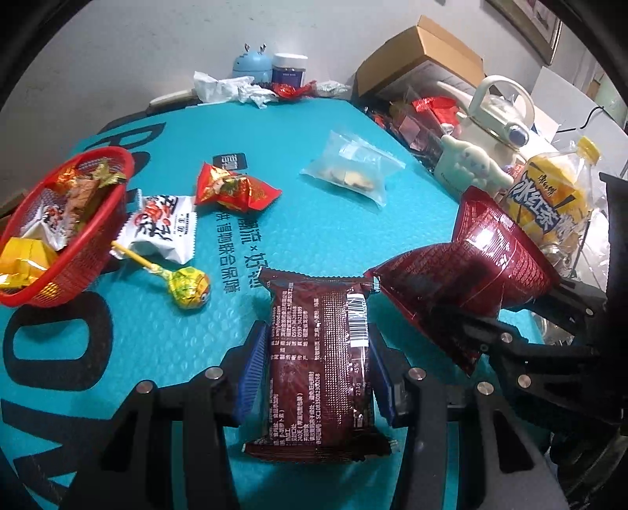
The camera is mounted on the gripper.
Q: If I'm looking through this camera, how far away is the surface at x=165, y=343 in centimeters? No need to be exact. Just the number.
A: 13
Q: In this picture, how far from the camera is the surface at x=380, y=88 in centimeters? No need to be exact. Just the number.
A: 41
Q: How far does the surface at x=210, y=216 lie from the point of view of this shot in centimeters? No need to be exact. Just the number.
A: 19
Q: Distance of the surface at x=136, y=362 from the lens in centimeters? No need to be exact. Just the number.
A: 12
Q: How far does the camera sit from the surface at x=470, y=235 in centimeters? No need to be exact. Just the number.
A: 10
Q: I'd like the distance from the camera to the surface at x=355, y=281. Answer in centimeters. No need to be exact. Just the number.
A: 12
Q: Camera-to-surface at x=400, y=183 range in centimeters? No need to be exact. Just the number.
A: 26
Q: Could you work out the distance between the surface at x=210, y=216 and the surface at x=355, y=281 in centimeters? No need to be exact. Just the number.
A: 14
